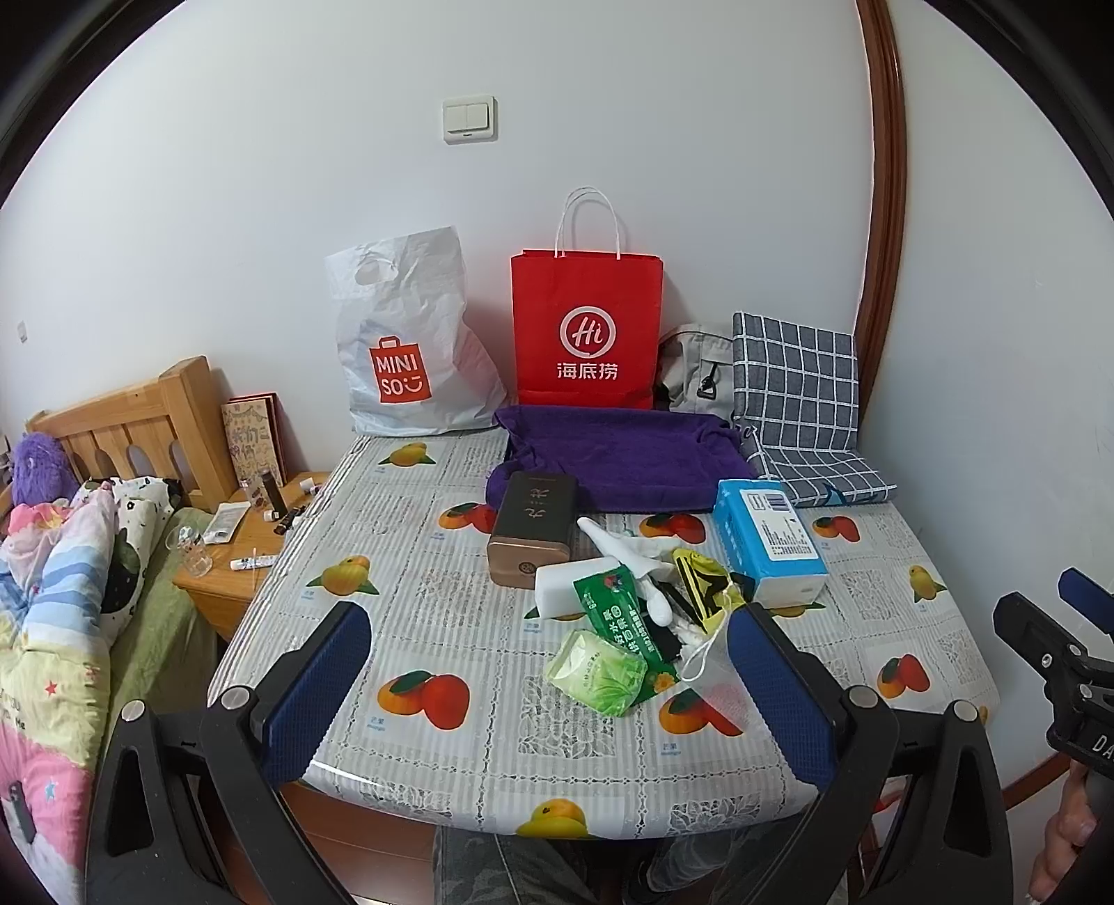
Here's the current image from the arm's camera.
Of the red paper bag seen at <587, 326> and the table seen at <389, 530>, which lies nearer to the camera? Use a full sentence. Checking the red paper bag seen at <587, 326> against the table seen at <389, 530>, the one with less depth is the table.
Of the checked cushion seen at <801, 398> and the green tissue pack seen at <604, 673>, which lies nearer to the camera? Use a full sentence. Checking the checked cushion seen at <801, 398> against the green tissue pack seen at <604, 673>, the one with less depth is the green tissue pack.
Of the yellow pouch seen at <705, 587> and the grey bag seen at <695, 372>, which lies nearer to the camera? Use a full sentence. Checking the yellow pouch seen at <705, 587> against the grey bag seen at <695, 372>, the one with less depth is the yellow pouch.
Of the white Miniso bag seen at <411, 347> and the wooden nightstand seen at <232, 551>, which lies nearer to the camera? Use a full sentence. Checking the white Miniso bag seen at <411, 347> against the wooden nightstand seen at <232, 551>, the one with less depth is the white Miniso bag.
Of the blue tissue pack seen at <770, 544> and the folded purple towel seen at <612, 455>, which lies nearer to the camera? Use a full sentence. Checking the blue tissue pack seen at <770, 544> against the folded purple towel seen at <612, 455>, the one with less depth is the blue tissue pack.
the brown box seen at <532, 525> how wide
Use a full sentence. From the image, the width of the brown box seen at <532, 525> is estimated at 79 millimeters.
